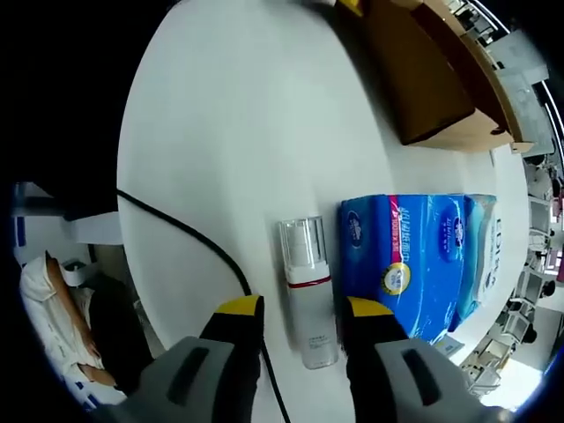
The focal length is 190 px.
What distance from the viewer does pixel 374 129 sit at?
14.7cm

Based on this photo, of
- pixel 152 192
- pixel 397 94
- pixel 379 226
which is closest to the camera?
pixel 379 226

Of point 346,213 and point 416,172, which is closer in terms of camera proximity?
point 346,213

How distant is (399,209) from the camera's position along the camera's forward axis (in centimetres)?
8.9

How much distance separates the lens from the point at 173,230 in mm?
117

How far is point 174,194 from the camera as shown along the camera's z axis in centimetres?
11.8

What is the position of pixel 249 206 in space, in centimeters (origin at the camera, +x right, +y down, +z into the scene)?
(-3.2, -0.6, 12.8)

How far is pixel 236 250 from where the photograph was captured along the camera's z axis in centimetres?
12.6

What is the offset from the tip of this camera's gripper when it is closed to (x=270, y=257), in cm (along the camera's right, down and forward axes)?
(-2.9, -2.5, 0.2)

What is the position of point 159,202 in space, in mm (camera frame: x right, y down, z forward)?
(-104, -10, 115)

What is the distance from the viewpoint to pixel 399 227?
8.9 cm

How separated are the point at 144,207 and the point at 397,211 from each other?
0.583 ft

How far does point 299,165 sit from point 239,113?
0.213ft

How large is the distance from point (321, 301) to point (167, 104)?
0.20 m

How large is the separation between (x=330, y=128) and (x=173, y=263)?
166 mm

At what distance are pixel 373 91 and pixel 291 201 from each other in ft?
0.48

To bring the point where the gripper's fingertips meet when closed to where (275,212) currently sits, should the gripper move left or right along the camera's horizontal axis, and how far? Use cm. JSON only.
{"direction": "left", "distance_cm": 2.5}

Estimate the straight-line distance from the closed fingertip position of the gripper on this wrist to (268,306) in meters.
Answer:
0.04

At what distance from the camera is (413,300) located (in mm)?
87

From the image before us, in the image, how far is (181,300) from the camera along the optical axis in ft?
0.38

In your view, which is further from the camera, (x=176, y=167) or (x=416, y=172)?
(x=416, y=172)

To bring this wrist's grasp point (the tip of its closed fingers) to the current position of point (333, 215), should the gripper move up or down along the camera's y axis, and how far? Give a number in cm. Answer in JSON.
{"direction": "up", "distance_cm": 5.5}

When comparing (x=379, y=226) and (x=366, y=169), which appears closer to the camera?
(x=379, y=226)

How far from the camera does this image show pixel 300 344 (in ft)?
0.36

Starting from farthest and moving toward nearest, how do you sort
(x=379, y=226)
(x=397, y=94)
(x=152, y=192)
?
(x=397, y=94)
(x=152, y=192)
(x=379, y=226)

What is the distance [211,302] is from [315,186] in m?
0.12

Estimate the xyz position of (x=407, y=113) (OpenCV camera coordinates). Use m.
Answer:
(0.111, -0.101, 0.138)
